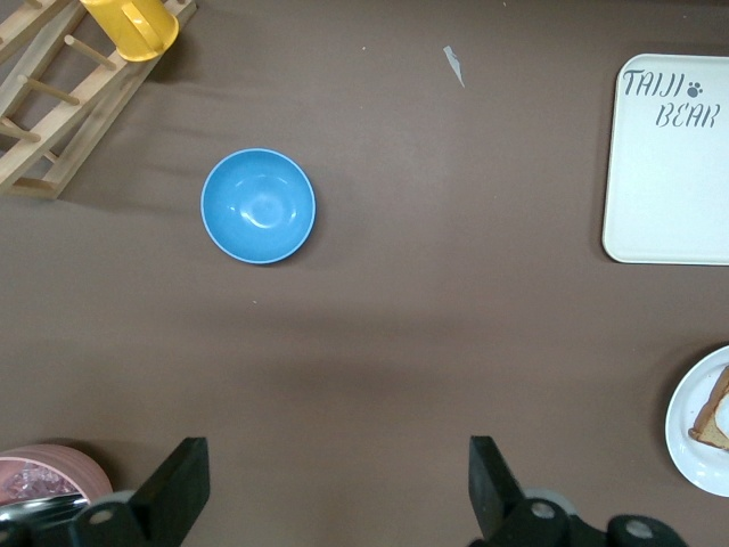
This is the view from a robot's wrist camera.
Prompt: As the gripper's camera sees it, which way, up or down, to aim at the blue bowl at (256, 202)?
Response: up

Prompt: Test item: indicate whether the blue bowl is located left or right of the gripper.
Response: left

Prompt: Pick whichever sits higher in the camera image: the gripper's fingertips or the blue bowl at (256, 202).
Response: the blue bowl at (256, 202)

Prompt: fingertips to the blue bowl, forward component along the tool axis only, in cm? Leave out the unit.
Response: 40.2

